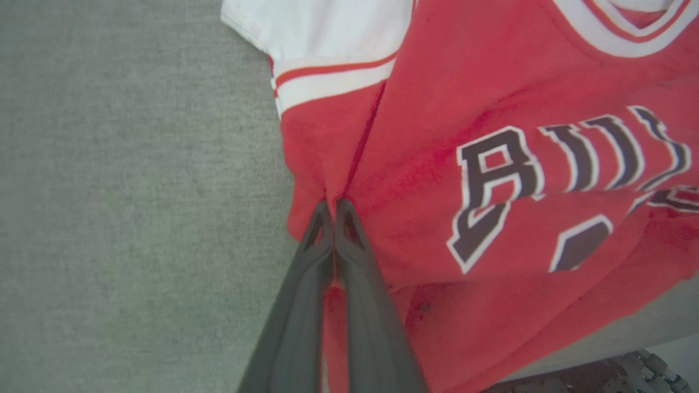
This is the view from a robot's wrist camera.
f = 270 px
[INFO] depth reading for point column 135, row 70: 0.123 meters
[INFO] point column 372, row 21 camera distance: 0.130 meters
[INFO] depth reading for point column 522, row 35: 0.136 meters
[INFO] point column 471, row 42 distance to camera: 0.129 meters
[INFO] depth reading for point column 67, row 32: 0.124 meters
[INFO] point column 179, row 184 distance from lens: 0.121 meters
